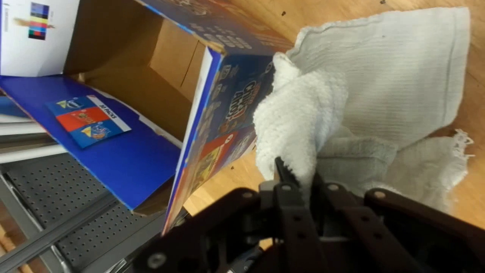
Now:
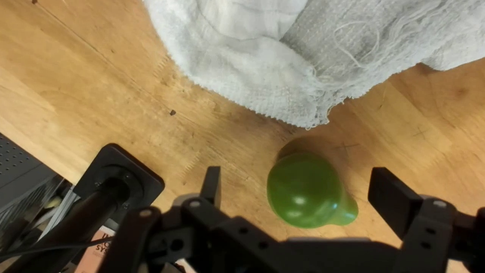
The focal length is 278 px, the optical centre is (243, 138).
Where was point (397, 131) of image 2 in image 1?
out of view
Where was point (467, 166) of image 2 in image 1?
out of view
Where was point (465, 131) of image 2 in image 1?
out of view
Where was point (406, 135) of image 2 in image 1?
out of view
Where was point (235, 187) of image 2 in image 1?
out of view
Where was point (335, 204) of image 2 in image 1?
out of view
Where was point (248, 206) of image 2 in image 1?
out of view
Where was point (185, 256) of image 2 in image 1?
on the gripper
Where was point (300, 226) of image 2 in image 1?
out of view
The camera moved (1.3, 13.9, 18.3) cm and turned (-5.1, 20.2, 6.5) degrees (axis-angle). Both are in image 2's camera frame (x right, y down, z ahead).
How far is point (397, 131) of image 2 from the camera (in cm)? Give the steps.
Match in image 1: out of view, so can't triangulate
Depth by eye ≈ 24.7 cm
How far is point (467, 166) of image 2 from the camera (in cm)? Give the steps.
Match in image 1: out of view, so can't triangulate
Depth by eye ≈ 25.3 cm
